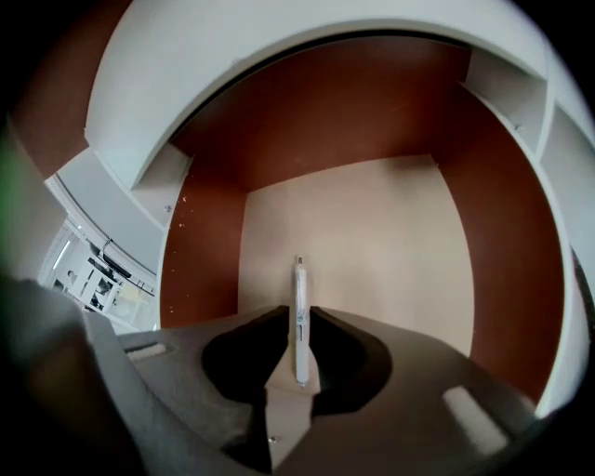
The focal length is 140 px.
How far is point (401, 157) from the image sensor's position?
0.15 m

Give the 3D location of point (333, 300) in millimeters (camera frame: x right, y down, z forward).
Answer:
(39, 70, 144)

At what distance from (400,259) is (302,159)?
17.4 centimetres

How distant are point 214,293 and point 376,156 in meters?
0.28

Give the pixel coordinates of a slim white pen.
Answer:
[298, 292]

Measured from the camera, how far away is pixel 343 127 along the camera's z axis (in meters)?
0.13

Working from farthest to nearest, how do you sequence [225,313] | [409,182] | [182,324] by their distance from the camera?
[225,313], [409,182], [182,324]

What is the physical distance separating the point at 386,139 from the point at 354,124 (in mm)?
48

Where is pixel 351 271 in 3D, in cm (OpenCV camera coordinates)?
(5.9, 3.8, 14.5)

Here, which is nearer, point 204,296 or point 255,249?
point 204,296

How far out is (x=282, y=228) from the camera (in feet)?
0.64

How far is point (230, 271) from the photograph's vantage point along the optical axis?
0.633 feet

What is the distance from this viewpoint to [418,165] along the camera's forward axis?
139mm

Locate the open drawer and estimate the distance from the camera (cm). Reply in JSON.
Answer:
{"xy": [373, 232], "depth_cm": 14.6}

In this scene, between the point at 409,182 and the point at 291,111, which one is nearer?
the point at 291,111

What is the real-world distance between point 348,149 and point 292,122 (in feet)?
0.26

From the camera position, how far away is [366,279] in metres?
0.14

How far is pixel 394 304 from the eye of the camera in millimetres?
119

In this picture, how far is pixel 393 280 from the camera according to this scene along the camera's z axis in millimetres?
126
